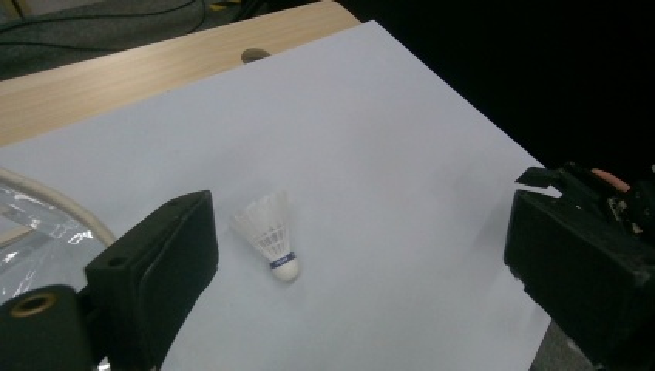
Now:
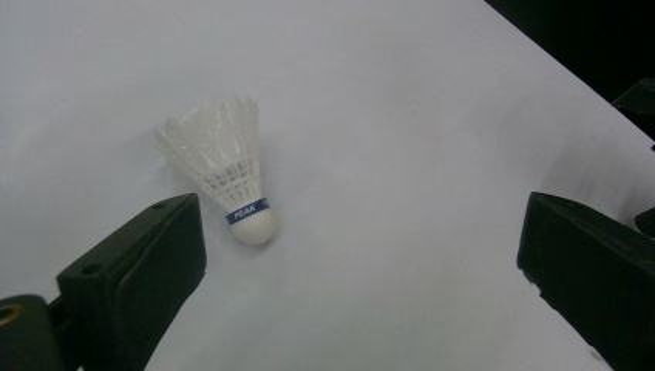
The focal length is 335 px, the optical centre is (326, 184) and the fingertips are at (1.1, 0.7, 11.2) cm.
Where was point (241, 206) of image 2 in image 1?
[279, 257]
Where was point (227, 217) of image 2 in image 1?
[270, 264]
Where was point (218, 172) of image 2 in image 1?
[265, 237]
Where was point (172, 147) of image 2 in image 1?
[240, 224]
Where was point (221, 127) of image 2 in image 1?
[268, 211]
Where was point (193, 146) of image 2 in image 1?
[252, 223]
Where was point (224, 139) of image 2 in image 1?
[269, 218]
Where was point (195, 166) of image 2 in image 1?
[252, 234]
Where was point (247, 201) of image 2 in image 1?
[283, 254]
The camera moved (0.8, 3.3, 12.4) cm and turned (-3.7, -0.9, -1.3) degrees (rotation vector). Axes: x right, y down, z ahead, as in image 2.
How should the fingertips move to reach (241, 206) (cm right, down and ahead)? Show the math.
Same point in image 1: (279, 257)
Lens distortion: small
Without the rotation = (279, 257) rotated by (3.7, 0.9, 1.3) degrees = (283, 233)
Disparity in x = 283 - 241 = 42 px
Pixels from centre = 283 - 326 = -43 px
Depth = (focal length × move right - pixels from centre × move ahead) / disparity = (335 × 0.8 - (-43) × 12.4) / 42 = (268 - (-533.2)) / 42 = 801.2 / 42 = 19.1 cm
Right of the camera = (x - centre x) × depth / focal length = (241 - 326) × 19.1 / 335 = -4.8 cm
Down from the camera = (y - centre y) × depth / focal length = (206 - 184) × 19.1 / 335 = 1.3 cm
From the fingertips = (right, down, depth) - fingertips = (-4.8, 1.3, 19.1) - (1.1, 0.7, 11.2) = (-5.9, 0.6, 7.9) cm
Between the fingers? no
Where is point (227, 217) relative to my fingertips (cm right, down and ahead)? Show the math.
Same point in image 1: (270, 264)
Lens distortion: small
Without the rotation = (270, 264) rotated by (3.7, 0.9, 1.3) degrees = (275, 240)
Disparity in x = 275 - 227 = 48 px
Pixels from centre = 275 - 326 = -51 px
Depth = (focal length × move right - pixels from centre × move ahead) / disparity = (335 × 0.8 - (-51) × 12.4) / 48 = (268 - (-632.4)) / 48 = 900.4 / 48 = 18.8 cm
Right of the camera = (x - centre x) × depth / focal length = (227 - 326) × 18.8 / 335 = -5.6 cm
Down from the camera = (y - centre y) × depth / focal length = (217 - 184) × 18.8 / 335 = 1.9 cm
From the fingertips = (right, down, depth) - fingertips = (-5.6, 1.9, 18.8) - (1.1, 0.7, 11.2) = (-6.7, 1.2, 7.6) cm
Between the fingers? no
